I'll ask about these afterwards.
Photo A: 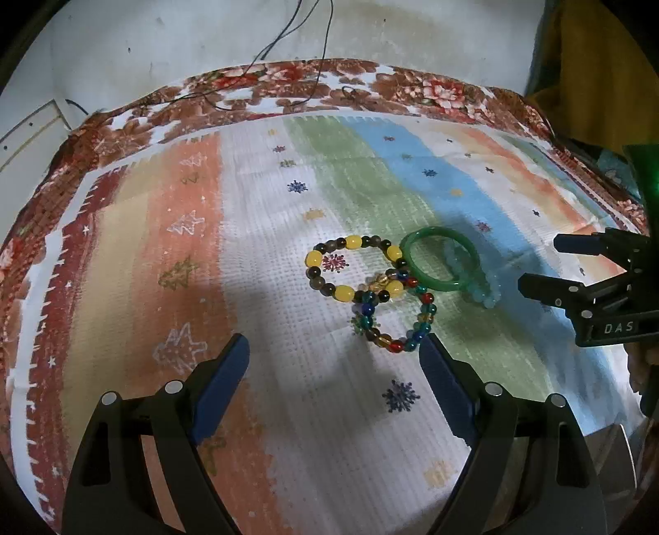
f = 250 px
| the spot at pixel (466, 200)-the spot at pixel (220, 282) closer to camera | The spot at pixel (220, 282). |
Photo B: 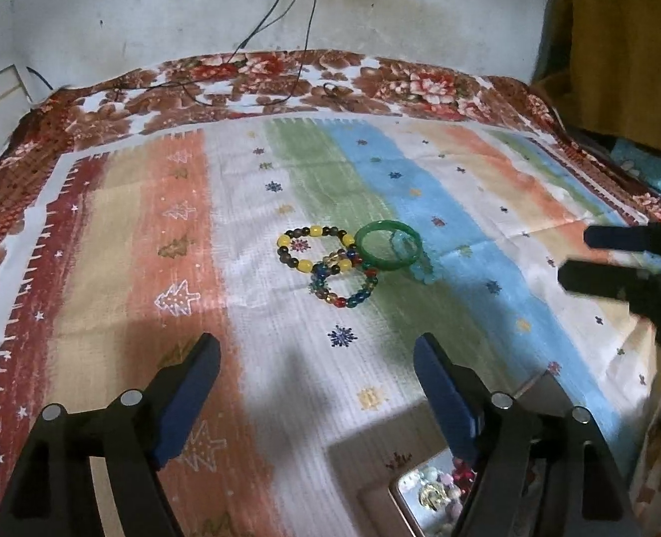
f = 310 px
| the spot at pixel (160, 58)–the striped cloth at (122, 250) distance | 79.9 cm. |
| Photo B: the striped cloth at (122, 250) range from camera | 28.2 cm. |
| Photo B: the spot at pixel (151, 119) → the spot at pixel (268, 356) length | 59.1 cm. |
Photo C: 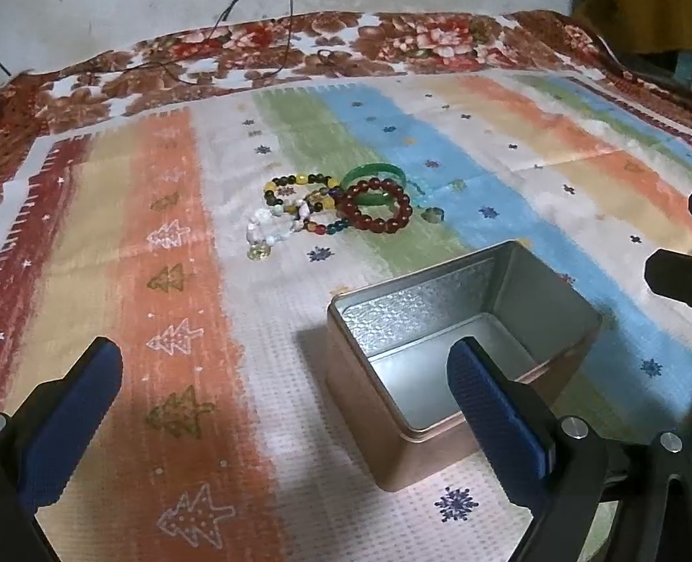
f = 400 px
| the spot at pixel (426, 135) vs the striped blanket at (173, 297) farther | The spot at pixel (426, 135). |
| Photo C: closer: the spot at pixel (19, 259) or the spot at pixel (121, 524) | The spot at pixel (121, 524). |
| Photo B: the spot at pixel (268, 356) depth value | 23.0 cm. |
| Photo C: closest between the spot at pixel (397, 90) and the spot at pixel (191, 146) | The spot at pixel (191, 146). |
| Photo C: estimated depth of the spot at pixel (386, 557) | 17.0 cm. |
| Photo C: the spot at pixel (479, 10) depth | 108.7 cm. |
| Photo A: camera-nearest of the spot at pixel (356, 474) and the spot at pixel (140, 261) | The spot at pixel (356, 474). |
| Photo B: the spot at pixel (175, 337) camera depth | 22.7 cm. |
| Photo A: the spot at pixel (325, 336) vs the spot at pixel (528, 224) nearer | The spot at pixel (325, 336). |
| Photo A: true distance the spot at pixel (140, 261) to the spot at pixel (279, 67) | 75.9 cm. |
